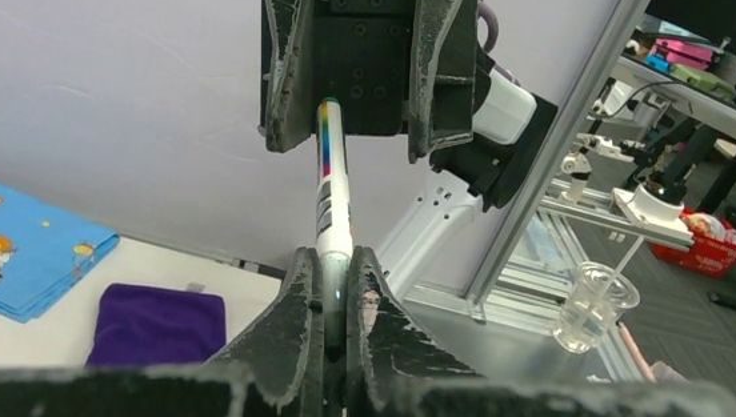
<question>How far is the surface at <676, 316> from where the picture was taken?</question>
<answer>Roughly 2.783 m from the viewpoint.</answer>
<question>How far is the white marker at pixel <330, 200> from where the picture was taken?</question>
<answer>Roughly 0.165 m from the viewpoint.</answer>
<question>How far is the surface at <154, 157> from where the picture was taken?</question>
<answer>Roughly 0.824 m from the viewpoint.</answer>
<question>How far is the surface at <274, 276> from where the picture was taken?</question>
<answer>Roughly 0.865 m from the viewpoint.</answer>
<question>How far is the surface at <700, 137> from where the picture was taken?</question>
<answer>Roughly 1.301 m from the viewpoint.</answer>
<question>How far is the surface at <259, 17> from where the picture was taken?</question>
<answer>Roughly 0.724 m from the viewpoint.</answer>
